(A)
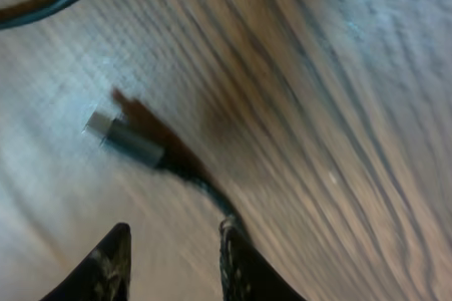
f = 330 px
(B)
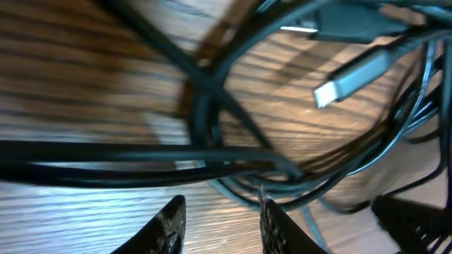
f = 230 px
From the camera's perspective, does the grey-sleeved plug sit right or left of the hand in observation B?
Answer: right
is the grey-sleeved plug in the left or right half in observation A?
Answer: left
